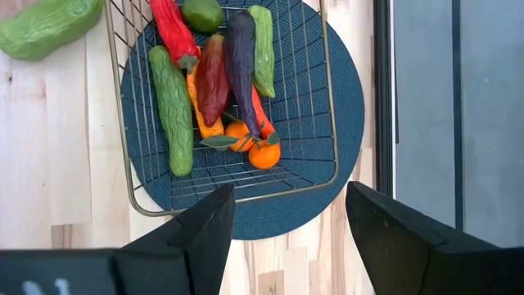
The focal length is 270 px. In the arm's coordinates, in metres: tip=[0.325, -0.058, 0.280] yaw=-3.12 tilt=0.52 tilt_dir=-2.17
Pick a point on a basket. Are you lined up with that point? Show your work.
Basket: pixel (303, 167)
Spot straight below the gripper: (210, 174)
Error right in the image: about 0.148 m
Error up in the image: about 0.010 m
Image right, in the arm's axes = (cos(yaw), sin(yaw)) = (cos(-3.12), sin(-3.12)) = (-1.000, -0.022)
Image up, in the arm's axes = (-sin(yaw), cos(yaw)) = (0.022, -1.000)
Move = error right * image right + error up * image up = 0.148 * (-1.000, -0.022) + 0.010 * (0.022, -1.000) = (-0.148, -0.013) m
Goal = tip + move = (0.325, -0.058) + (-0.148, -0.013) = (0.177, -0.071) m
Length of the move = sqrt((-0.148)^2 + (-0.013)^2) = 0.149 m
Lined up (within 0.02 m)? 0.149 >= 0.02, so no
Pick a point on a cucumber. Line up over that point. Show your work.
Cucumber: pixel (55, 21)
Spot straight below the gripper: (210, 174)
Error right in the image: about -0.178 m
Error up in the image: about 0.171 m
Image right, in the arm's axes = (cos(yaw), sin(yaw)) = (cos(-3.12), sin(-3.12)) = (-1.000, -0.022)
Image up, in the arm's axes = (-sin(yaw), cos(yaw)) = (0.022, -1.000)
Move = error right * image right + error up * image up = -0.178 * (-1.000, -0.022) + 0.171 * (0.022, -1.000) = (0.182, -0.167) m
Goal = tip + move = (0.325, -0.058) + (0.182, -0.167) = (0.507, -0.225) m
Length of the move = sqrt(0.182^2 + (-0.167)^2) = 0.247 m
Lined up before the move (within 0.02 m)? 0.247 >= 0.02, so no
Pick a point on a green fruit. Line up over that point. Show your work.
Green fruit: pixel (168, 76)
Spot straight below the gripper: (210, 174)
Error right in the image: about -0.059 m
Error up in the image: about 0.123 m
Image right, in the arm's axes = (cos(yaw), sin(yaw)) = (cos(-3.12), sin(-3.12)) = (-1.000, -0.022)
Image up, in the arm's axes = (-sin(yaw), cos(yaw)) = (0.022, -1.000)
Move = error right * image right + error up * image up = -0.059 * (-1.000, -0.022) + 0.123 * (0.022, -1.000) = (0.062, -0.122) m
Goal = tip + move = (0.325, -0.058) + (0.062, -0.122) = (0.387, -0.180) m
Length of the move = sqrt(0.062^2 + (-0.122)^2) = 0.137 m
Lined up before the move (within 0.02 m)? 0.137 >= 0.02, so no
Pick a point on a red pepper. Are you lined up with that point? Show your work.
Red pepper: pixel (175, 33)
Spot straight below the gripper: (210, 174)
Error right in the image: about -0.052 m
Error up in the image: about 0.174 m
Image right, in the arm's axes = (cos(yaw), sin(yaw)) = (cos(-3.12), sin(-3.12)) = (-1.000, -0.022)
Image up, in the arm's axes = (-sin(yaw), cos(yaw)) = (0.022, -1.000)
Move = error right * image right + error up * image up = -0.052 * (-1.000, -0.022) + 0.174 * (0.022, -1.000) = (0.056, -0.173) m
Goal = tip + move = (0.325, -0.058) + (0.056, -0.173) = (0.381, -0.231) m
Length of the move = sqrt(0.056^2 + (-0.173)^2) = 0.182 m
Lined up (within 0.02 m)? 0.182 >= 0.02, so no
